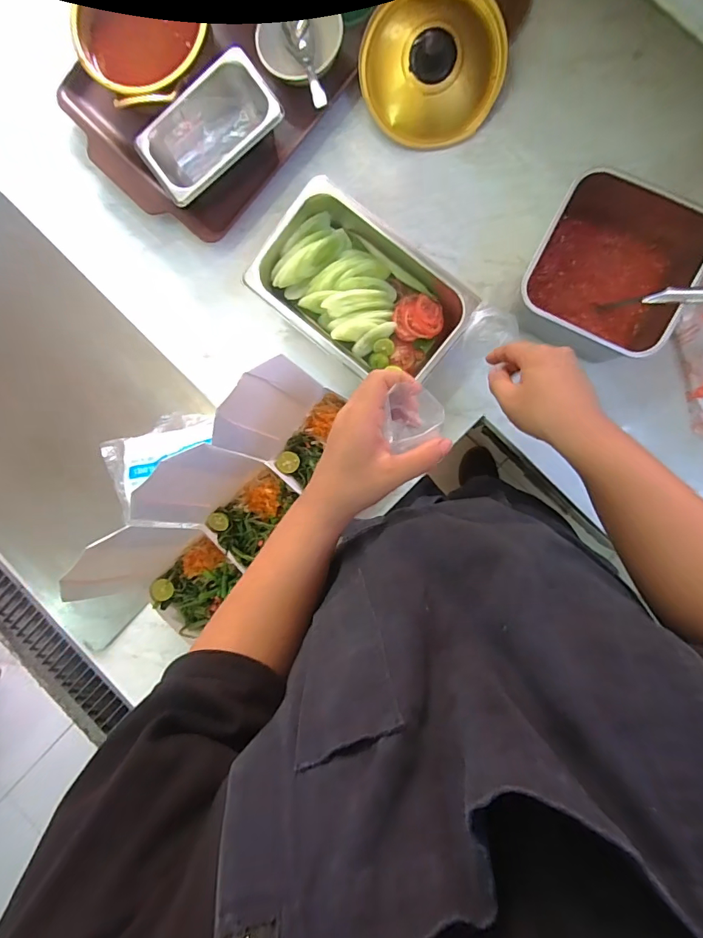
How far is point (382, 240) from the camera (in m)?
0.543
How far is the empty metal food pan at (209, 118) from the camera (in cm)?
58.8
